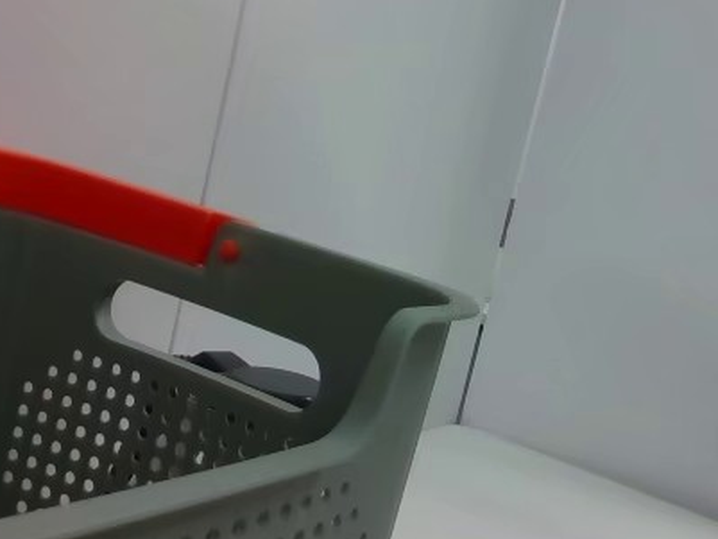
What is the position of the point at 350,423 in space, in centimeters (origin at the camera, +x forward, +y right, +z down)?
(30.1, -0.2, 4.3)

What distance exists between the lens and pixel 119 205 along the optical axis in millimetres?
457

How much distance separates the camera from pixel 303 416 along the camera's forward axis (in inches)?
16.15

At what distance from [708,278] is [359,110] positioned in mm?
331

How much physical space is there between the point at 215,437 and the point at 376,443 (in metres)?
0.128

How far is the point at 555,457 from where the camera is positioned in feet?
2.999

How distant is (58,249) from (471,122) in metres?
0.451

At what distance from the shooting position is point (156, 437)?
44.3cm

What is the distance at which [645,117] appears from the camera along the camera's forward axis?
883 mm

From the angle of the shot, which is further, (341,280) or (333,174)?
(333,174)

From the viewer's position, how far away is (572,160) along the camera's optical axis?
35.92 inches

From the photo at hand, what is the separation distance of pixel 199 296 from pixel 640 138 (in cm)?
54.9

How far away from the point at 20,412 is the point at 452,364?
50.3 centimetres

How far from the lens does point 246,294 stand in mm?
425

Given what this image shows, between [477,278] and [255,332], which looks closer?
[255,332]

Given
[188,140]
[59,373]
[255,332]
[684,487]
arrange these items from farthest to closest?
1. [684,487]
2. [255,332]
3. [188,140]
4. [59,373]

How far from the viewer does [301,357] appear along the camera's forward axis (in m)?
0.731

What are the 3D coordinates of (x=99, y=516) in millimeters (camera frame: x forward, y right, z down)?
(219, -51, 49)

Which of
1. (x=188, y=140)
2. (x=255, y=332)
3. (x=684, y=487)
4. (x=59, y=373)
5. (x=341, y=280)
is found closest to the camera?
(x=341, y=280)

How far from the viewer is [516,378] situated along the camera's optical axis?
932mm

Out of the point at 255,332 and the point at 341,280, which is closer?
the point at 341,280

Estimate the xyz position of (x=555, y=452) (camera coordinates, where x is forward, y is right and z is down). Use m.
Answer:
(0.914, 0.166, 0.155)

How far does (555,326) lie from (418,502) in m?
0.256
